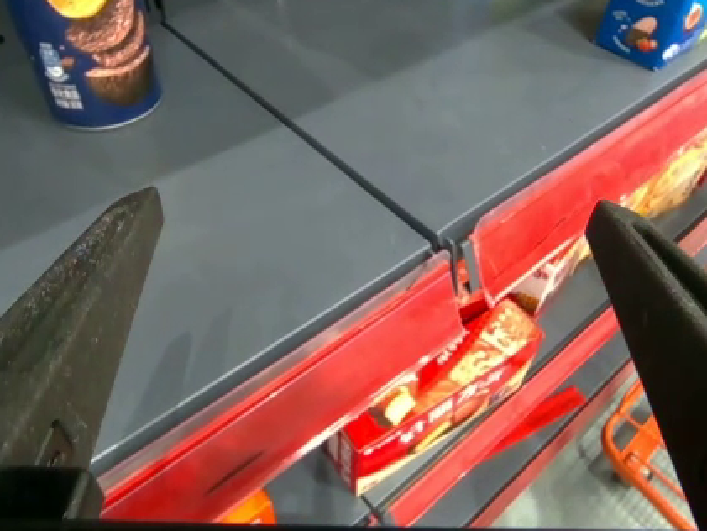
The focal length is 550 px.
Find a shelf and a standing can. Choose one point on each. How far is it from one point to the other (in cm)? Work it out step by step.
Shelf: at (298, 103), depth ≈ 30.6 cm
Standing can: at (79, 19), depth ≈ 25.2 cm
Offset in the image plane ≈ 10.1 cm
Depth offset = 30.6 - 25.2 = 5.4 cm
Straight-line distance = √(offset in the image plane² + depth offset²) = √(10.1² + 5.4²) = 11.5 cm
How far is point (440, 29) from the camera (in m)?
0.367
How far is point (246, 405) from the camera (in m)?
0.204
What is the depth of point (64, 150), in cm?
28.1
